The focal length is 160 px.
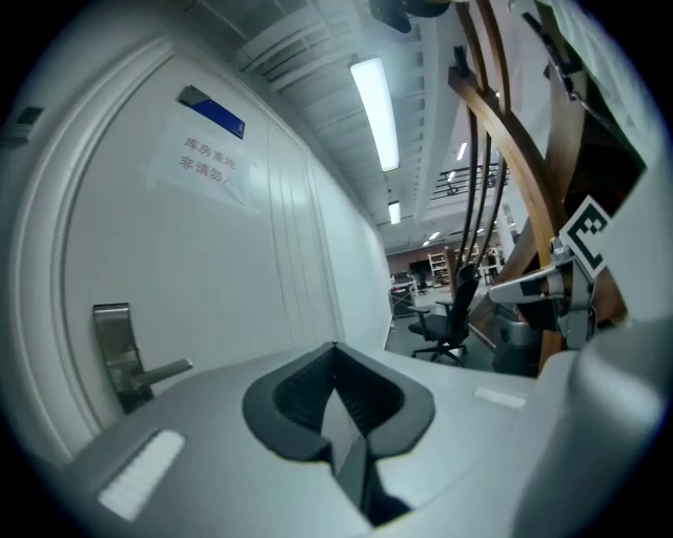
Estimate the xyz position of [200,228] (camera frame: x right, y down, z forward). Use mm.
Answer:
(-325, -98, 312)

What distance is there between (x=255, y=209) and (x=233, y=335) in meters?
0.398

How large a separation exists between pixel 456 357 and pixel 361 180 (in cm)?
250.0

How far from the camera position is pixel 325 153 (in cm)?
140.7

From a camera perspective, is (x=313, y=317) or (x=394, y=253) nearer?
(x=313, y=317)

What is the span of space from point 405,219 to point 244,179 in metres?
3.432

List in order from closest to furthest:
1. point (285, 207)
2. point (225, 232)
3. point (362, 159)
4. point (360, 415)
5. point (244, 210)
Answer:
1. point (360, 415)
2. point (225, 232)
3. point (244, 210)
4. point (285, 207)
5. point (362, 159)

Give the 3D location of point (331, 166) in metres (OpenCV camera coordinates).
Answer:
(-0.030, -1.079, 1.505)

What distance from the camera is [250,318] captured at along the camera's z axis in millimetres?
400

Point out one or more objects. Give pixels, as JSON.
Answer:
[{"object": "lock plate", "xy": [113, 353]}]

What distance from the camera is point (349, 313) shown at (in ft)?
3.504

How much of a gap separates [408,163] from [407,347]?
2467mm

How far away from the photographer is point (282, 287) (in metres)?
0.544

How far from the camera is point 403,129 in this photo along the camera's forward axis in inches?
49.03

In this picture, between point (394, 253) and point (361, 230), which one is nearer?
point (361, 230)

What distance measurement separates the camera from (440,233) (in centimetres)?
329.6

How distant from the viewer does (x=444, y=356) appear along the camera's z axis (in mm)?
1402

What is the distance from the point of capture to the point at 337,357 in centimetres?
9.6
